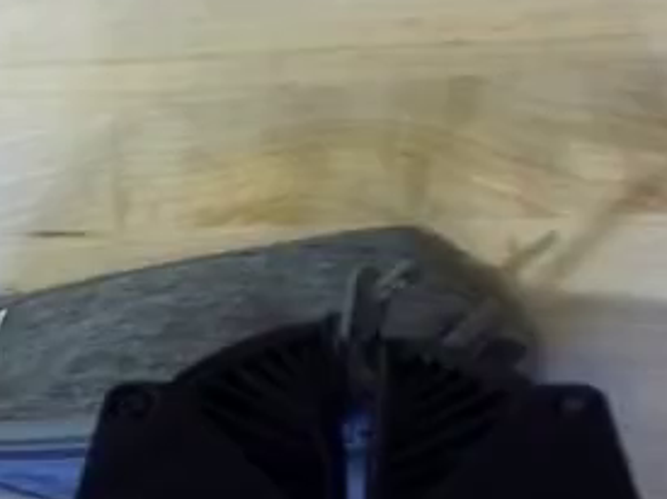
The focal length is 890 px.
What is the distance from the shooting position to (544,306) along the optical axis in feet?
0.907

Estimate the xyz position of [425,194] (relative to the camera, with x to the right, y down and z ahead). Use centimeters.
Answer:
(3.0, -1.8, 29.2)

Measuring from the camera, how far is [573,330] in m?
0.273

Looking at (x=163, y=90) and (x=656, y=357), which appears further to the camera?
(x=163, y=90)

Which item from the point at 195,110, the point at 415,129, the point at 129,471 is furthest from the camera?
the point at 195,110

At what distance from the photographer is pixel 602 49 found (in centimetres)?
27.1

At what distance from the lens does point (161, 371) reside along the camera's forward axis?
0.244 m

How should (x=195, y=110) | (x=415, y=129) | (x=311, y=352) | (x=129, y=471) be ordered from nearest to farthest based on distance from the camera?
(x=129, y=471), (x=311, y=352), (x=415, y=129), (x=195, y=110)

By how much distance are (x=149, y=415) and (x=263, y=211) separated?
17.1 cm

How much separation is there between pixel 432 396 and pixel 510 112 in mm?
150

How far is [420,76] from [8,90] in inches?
6.87

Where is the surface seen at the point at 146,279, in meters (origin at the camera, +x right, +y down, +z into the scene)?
(-0.061, 0.010, 0.290)

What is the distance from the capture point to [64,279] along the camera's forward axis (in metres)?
0.350

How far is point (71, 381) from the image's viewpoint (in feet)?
0.856

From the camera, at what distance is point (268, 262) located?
0.265m

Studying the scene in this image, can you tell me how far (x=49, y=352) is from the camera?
0.282 m

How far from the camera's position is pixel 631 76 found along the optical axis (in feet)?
0.877

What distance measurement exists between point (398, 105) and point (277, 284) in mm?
82

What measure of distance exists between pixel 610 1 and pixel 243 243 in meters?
0.146

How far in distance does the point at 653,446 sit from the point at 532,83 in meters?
0.117

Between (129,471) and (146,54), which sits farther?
(146,54)

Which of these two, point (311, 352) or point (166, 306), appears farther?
point (166, 306)

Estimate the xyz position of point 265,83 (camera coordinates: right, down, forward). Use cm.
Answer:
(-2.4, -5.9, 31.6)
